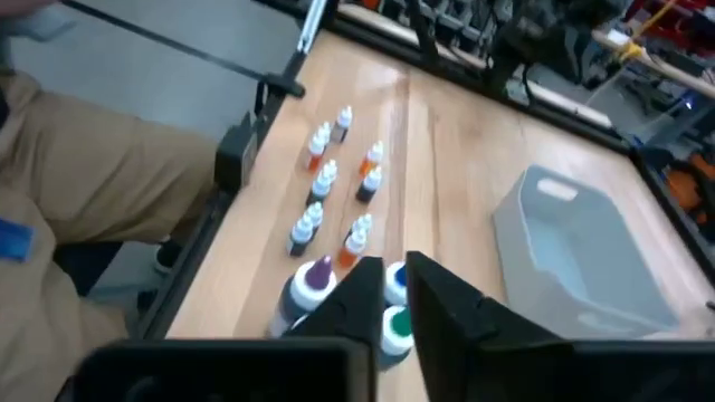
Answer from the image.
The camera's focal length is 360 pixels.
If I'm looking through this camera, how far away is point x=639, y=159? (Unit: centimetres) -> 77.2 cm.
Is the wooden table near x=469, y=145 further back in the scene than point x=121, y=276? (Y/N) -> N.
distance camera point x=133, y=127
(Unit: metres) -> 0.671 m.
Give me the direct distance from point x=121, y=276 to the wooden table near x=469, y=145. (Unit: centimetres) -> 93.8 cm.
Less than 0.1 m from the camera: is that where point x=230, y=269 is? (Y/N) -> N.
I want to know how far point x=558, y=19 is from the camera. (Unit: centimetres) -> 49.5 cm.
